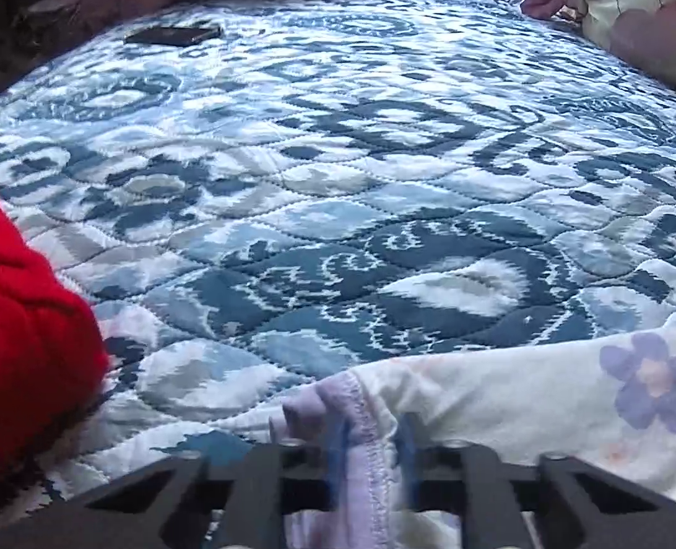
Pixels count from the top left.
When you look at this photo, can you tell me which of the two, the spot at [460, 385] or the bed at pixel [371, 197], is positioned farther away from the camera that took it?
the bed at pixel [371, 197]
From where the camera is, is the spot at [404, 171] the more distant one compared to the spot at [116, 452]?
yes
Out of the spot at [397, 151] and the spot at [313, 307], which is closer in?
the spot at [313, 307]
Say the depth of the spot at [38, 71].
610 mm
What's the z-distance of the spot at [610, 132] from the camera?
426 mm
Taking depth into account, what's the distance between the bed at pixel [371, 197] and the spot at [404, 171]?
44 mm
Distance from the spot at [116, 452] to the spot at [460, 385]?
143 mm
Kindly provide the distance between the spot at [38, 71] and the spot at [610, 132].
849 mm
